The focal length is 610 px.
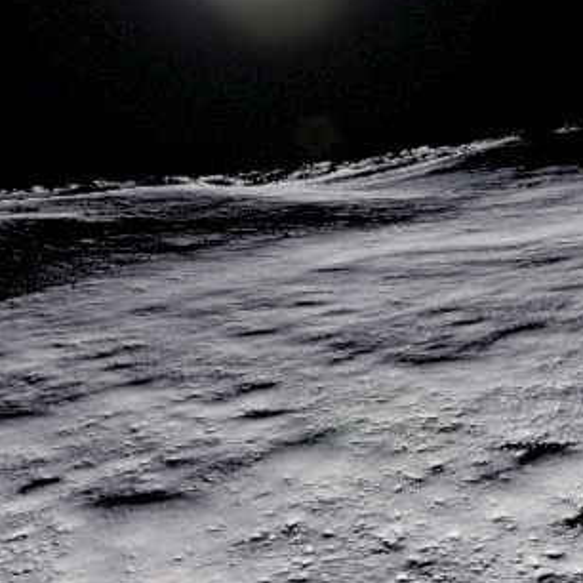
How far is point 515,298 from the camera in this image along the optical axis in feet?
35.5

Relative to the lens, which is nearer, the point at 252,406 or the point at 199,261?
the point at 252,406

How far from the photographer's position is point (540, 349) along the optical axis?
25.7 ft

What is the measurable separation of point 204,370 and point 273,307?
371 centimetres

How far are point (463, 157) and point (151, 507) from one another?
41.2 meters

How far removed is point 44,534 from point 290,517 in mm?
2095

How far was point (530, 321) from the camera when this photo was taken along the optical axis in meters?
9.09

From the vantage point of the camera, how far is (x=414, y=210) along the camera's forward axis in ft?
82.6

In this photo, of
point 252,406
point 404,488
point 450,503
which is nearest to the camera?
point 450,503

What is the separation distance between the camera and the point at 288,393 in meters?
8.02

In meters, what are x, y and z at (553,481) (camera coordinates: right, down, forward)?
(2.00, 1.41, 4.74)

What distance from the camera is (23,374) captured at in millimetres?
11098

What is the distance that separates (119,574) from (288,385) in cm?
387

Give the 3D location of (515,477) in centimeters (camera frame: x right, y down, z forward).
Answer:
(177, 142, 491)

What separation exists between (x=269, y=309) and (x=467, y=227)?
960 centimetres

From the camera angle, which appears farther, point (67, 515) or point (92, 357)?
point (92, 357)

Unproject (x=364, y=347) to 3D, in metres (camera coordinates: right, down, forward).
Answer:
(1.16, 0.81, 9.49)

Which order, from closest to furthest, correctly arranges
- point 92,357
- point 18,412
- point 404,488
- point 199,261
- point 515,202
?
point 404,488, point 18,412, point 92,357, point 199,261, point 515,202

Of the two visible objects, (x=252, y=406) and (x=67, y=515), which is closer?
(x=67, y=515)

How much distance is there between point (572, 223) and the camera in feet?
57.9

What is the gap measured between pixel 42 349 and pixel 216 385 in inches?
210

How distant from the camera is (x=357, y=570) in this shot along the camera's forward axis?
419 centimetres

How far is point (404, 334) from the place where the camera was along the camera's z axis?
9820 millimetres
